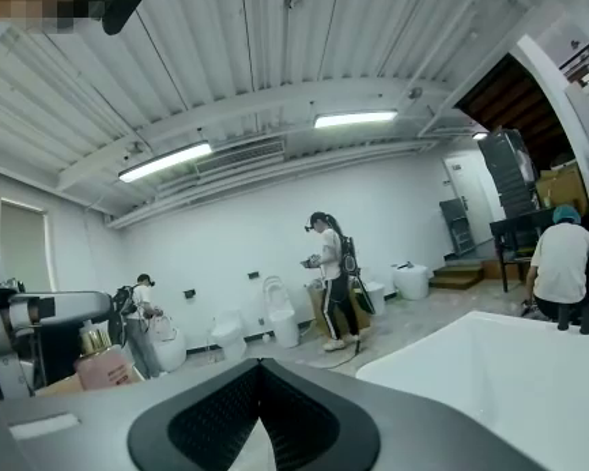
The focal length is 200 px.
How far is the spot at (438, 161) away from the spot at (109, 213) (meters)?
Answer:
roughly 6.35 metres
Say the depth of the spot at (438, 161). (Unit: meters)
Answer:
Approximately 4.02 metres.
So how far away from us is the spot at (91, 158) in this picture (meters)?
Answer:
Close to 1.62 metres.
